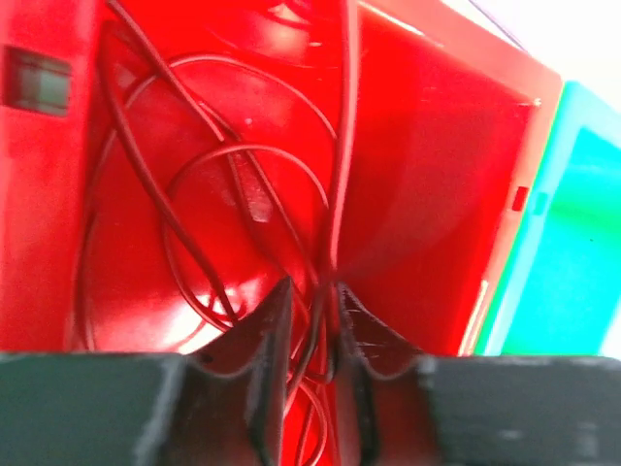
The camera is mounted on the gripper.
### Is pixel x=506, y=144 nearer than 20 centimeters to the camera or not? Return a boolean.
True

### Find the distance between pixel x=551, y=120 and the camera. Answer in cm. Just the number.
10.4

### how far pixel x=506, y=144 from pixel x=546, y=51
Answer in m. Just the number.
0.180

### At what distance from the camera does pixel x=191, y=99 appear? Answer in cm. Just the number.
12.0

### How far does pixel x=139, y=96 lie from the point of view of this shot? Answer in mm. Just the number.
113

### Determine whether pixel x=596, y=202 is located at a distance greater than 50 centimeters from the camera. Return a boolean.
False

